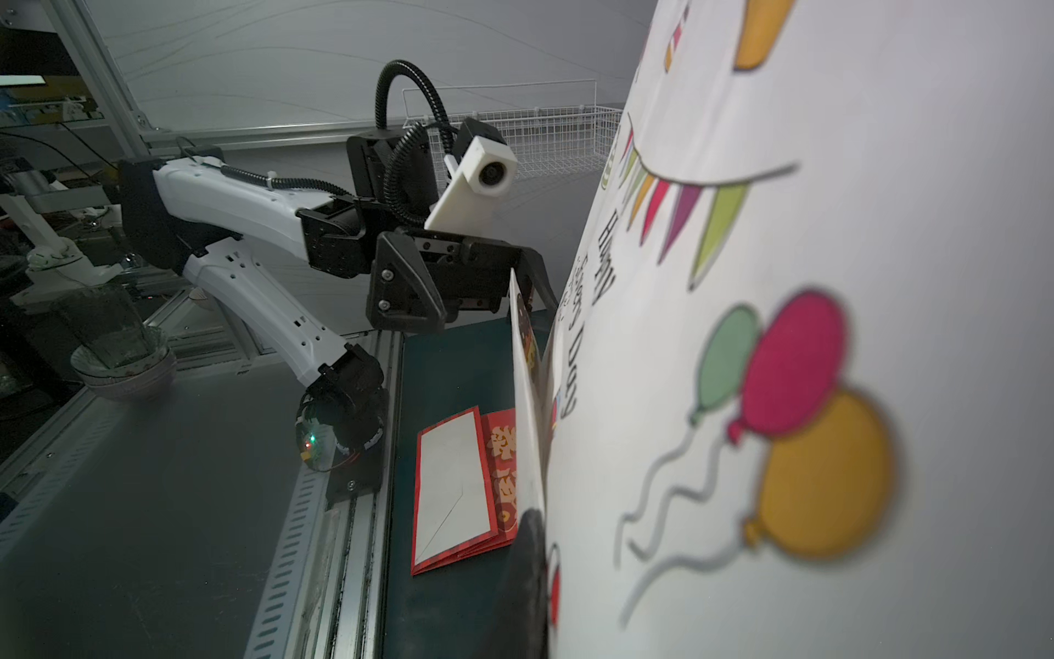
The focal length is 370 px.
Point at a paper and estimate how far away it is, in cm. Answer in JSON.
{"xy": [455, 520], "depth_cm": 46.2}
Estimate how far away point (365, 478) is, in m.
0.527
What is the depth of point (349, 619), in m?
0.399
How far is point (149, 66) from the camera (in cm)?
55.5
